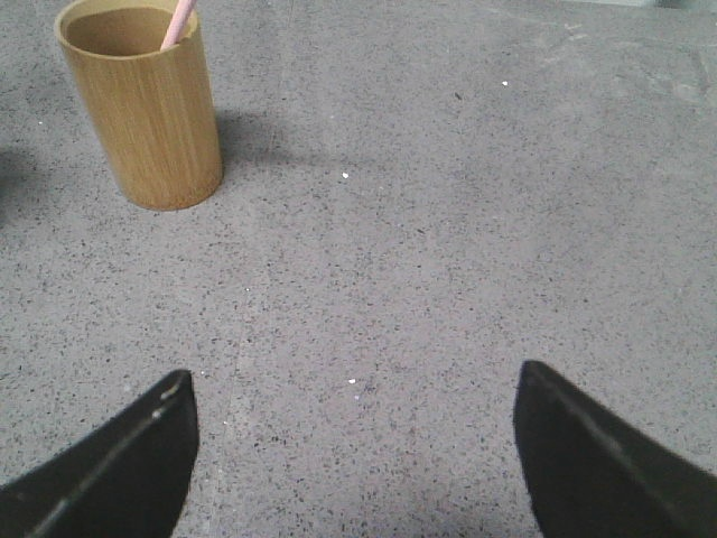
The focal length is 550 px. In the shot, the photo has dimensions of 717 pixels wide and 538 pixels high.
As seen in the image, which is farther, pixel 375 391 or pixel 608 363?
pixel 608 363

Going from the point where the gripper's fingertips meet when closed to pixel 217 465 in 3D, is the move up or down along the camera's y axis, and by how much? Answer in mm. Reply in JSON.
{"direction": "down", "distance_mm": 84}

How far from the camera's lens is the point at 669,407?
0.35 meters

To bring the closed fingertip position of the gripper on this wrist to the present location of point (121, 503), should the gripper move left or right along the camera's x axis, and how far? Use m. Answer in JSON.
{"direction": "left", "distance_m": 0.036}

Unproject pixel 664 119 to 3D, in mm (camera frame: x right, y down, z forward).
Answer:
(294, -129, 527)

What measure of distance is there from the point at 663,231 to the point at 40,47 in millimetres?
575

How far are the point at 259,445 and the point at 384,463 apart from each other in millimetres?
72

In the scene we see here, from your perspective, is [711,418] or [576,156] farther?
[576,156]

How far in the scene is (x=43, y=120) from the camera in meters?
0.47

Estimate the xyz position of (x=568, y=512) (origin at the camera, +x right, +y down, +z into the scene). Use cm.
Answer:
(3.5, 4.2, 9.2)

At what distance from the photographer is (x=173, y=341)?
350 mm

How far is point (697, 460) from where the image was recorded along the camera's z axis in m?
0.33

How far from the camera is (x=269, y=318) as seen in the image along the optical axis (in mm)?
365

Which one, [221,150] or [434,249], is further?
[221,150]

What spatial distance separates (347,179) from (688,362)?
27.4 centimetres

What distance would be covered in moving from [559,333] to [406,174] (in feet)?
0.57

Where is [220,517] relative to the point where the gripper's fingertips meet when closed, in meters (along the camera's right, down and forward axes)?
(-0.073, 0.104, 0.174)

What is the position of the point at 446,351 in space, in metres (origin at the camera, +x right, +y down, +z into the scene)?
(0.060, 0.062, 0.359)

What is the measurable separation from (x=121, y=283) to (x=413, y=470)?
225mm

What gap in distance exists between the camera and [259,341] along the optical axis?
0.35m

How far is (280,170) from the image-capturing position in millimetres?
450

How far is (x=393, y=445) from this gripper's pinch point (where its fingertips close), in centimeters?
21.8

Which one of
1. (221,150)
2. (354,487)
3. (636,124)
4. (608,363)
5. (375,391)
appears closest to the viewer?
(354,487)

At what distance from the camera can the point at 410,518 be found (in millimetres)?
296

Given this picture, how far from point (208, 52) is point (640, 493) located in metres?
0.55

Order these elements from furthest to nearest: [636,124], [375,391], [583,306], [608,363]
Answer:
[636,124] > [583,306] > [608,363] > [375,391]

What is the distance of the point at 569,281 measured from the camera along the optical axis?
401mm
